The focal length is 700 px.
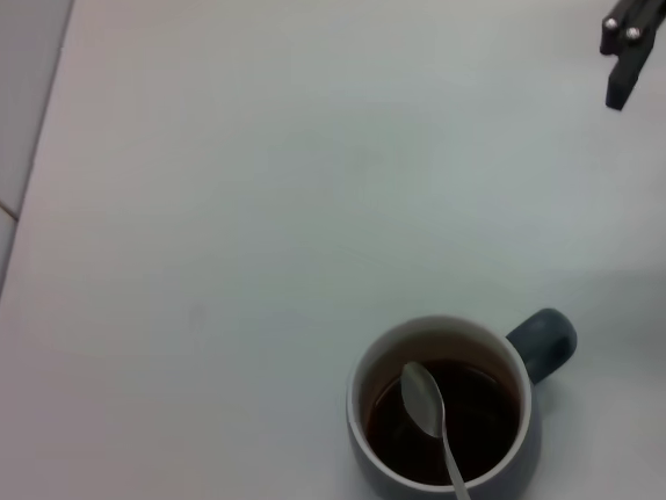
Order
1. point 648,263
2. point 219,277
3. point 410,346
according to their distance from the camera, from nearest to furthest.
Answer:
point 410,346 < point 648,263 < point 219,277

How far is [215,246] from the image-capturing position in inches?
18.44

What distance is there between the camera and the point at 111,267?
0.478 meters

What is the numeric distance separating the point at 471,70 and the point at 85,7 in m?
0.336

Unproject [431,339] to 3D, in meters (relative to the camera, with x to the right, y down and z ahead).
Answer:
(0.047, 0.043, 0.340)

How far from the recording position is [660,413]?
0.364 m

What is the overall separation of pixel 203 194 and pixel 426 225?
15.8cm

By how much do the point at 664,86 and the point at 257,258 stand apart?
28.1 centimetres

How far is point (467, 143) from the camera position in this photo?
466 mm

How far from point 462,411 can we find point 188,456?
15.9 centimetres

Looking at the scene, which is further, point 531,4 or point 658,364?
point 531,4

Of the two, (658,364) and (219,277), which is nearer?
(658,364)

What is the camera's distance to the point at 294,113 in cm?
50.7

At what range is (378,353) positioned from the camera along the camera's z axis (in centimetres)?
32.9

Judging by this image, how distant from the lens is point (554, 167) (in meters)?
0.444

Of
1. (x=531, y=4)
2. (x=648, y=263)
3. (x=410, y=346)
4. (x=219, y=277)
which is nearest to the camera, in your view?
(x=410, y=346)

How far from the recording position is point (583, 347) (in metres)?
0.387

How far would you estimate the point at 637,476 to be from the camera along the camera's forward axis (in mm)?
353

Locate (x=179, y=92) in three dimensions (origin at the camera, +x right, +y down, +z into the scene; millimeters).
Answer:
(-117, -120, 540)

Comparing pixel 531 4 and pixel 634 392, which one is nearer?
pixel 634 392

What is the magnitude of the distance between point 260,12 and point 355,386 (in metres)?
0.355

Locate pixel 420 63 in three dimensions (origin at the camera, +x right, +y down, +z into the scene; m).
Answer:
(0.062, -0.133, 0.505)

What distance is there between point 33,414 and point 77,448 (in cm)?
4.0
